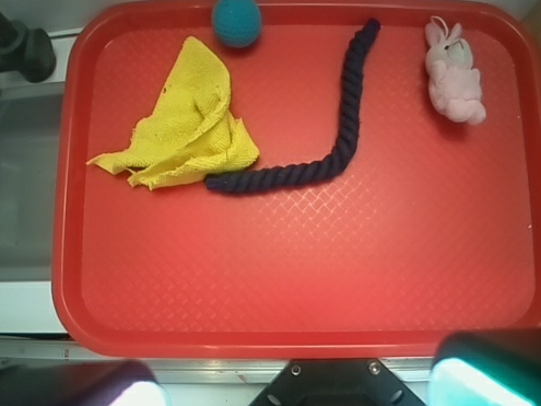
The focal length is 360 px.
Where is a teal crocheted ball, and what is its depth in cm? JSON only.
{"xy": [235, 16], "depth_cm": 27.7}
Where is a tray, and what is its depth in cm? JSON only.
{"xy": [300, 275], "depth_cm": 29.2}
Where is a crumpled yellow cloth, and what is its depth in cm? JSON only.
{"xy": [190, 126], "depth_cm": 28.1}
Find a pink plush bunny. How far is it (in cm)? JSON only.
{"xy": [454, 72], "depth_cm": 27.6}
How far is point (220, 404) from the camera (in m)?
0.29
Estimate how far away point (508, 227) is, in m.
0.30
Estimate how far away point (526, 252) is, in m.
0.30
